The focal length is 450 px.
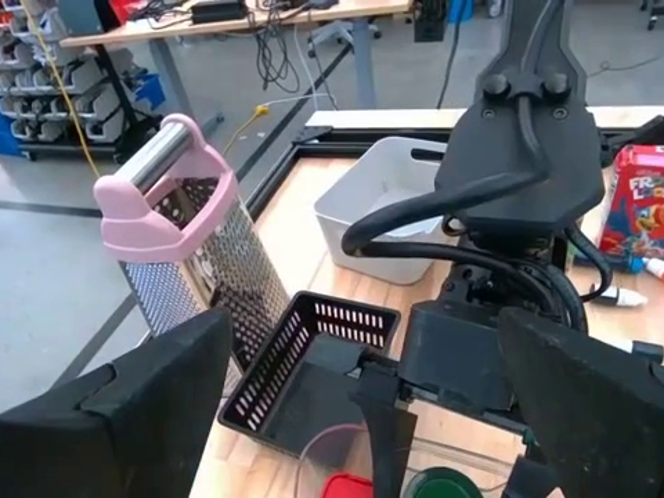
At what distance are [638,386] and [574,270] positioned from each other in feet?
1.593

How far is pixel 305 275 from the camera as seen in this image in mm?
560

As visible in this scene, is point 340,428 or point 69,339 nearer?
point 340,428

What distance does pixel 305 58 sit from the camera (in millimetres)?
3584

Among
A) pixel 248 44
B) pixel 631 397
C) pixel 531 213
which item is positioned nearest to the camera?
pixel 631 397

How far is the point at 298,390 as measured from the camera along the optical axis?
435mm

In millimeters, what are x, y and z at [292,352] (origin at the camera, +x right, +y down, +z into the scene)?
(-40, 104, 453)

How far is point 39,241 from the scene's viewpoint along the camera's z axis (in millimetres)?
2320

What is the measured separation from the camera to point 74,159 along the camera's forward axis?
3016 millimetres

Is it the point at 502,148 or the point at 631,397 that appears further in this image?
the point at 502,148

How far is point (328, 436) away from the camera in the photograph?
0.947ft

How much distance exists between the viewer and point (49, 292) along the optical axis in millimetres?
1988

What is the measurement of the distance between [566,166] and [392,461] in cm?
16.8

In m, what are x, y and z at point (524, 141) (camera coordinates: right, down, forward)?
(0.078, -0.044, 0.183)

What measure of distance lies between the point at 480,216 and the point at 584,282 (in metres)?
0.362

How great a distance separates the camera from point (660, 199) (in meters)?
0.437

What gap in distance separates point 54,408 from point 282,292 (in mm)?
430
